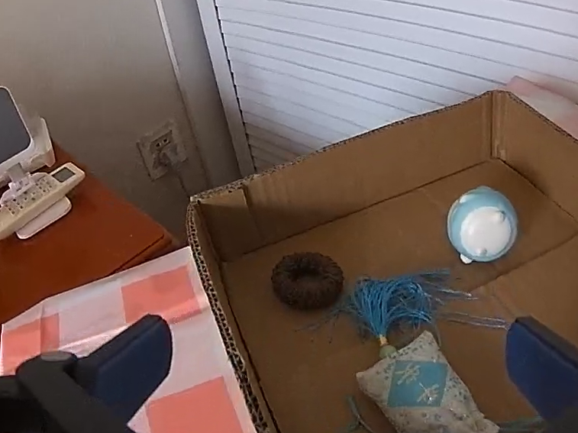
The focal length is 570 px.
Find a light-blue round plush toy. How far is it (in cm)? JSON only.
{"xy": [484, 224], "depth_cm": 34.5}
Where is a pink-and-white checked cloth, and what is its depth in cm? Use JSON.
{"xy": [186, 409], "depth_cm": 32.6}
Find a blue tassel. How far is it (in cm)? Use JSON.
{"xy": [396, 306], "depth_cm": 33.4}
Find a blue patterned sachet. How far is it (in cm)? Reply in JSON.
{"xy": [423, 398], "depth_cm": 27.0}
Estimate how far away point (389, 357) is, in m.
0.301
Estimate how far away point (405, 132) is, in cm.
41.3
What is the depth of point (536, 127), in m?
0.400
